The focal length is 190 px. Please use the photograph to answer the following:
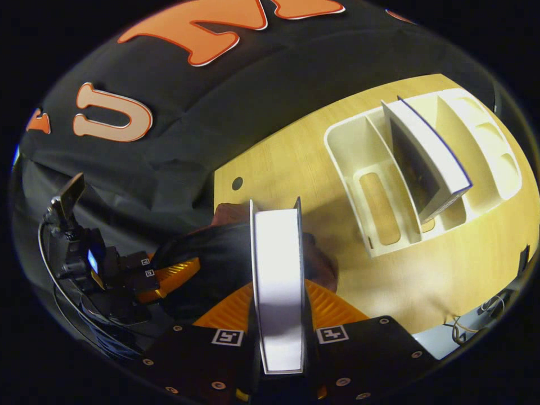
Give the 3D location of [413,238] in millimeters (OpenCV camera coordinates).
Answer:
(286, 78, 268)

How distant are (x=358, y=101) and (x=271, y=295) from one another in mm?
605

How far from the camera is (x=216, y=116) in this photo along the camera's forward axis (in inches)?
16.84

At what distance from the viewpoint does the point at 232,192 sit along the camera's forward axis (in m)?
0.651

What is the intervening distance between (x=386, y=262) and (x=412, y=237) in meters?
0.080

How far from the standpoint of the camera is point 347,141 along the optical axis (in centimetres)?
28.4

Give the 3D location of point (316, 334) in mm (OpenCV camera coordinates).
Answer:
(21, 68, 59)

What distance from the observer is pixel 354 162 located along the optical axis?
34.5cm

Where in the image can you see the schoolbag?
(320, 263)

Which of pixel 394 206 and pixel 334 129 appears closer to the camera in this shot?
pixel 334 129

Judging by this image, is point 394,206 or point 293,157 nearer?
point 394,206

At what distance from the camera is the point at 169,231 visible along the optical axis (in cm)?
66.0

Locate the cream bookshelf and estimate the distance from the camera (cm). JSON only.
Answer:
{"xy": [356, 146], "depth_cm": 29.9}

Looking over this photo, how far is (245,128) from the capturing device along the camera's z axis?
516 millimetres

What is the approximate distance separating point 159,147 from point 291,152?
445mm

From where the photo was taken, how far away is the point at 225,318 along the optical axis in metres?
0.081

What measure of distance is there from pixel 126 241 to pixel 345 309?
0.720m

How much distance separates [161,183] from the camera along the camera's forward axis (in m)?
0.669

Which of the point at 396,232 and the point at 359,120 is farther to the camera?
the point at 396,232
